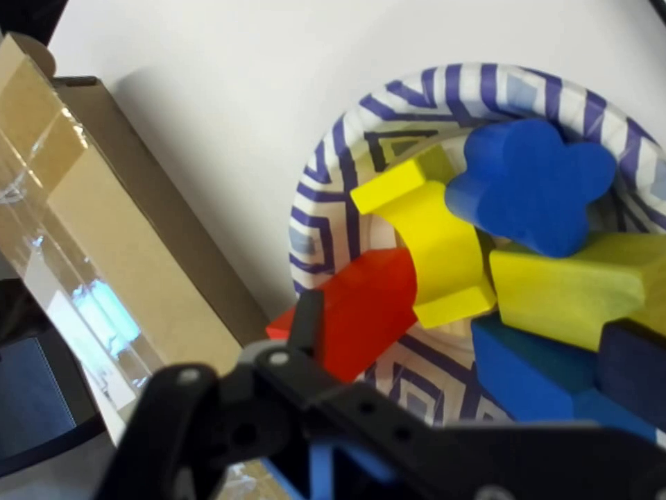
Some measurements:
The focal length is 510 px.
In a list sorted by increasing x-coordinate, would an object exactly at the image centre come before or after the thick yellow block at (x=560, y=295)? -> Before
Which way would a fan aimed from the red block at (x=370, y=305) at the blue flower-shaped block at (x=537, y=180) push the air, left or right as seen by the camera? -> Right
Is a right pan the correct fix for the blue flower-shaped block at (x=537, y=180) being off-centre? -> Yes
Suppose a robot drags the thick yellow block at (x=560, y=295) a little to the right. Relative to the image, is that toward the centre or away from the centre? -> Away from the centre
